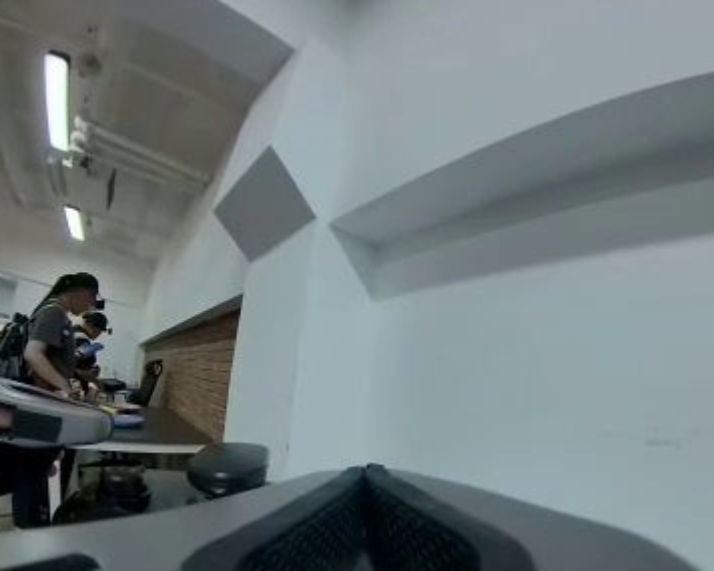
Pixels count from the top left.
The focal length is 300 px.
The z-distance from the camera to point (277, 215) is 0.769 meters.
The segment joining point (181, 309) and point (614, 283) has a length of 2.259 meters.
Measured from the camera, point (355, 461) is 0.622 meters away.
